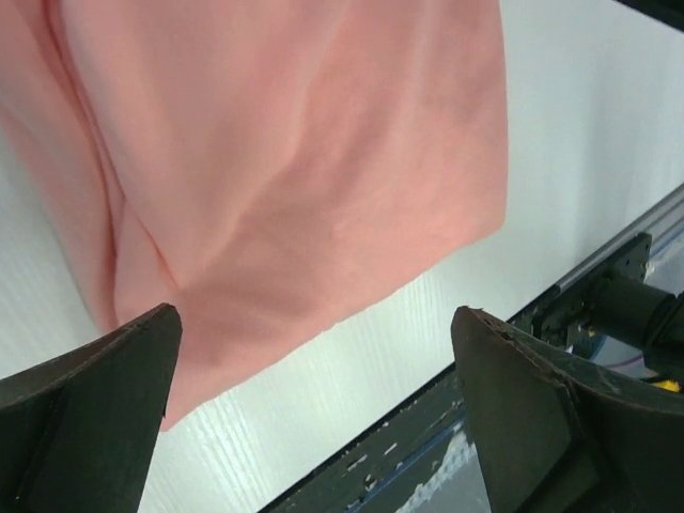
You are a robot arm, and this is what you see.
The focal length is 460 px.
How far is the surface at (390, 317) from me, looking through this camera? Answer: approximately 31.6 cm
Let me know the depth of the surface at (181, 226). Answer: approximately 18.8 cm
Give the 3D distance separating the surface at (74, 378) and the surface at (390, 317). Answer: approximately 24.7 cm
